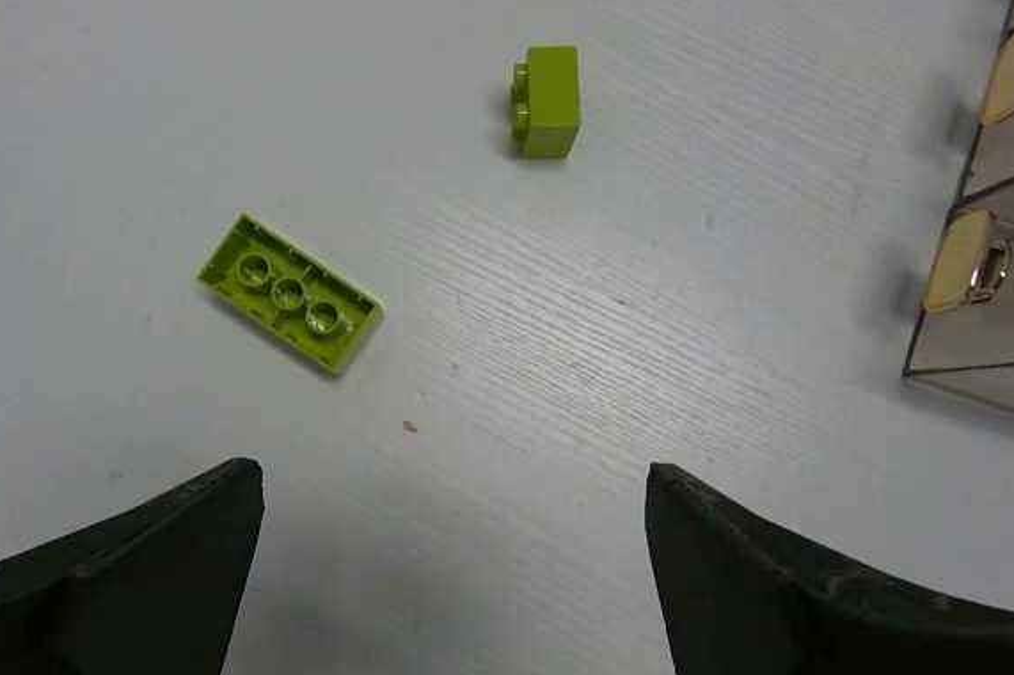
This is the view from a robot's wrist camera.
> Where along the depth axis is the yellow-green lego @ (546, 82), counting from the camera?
Somewhere near 26.2 centimeters.
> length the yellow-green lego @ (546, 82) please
around 4.1 centimeters
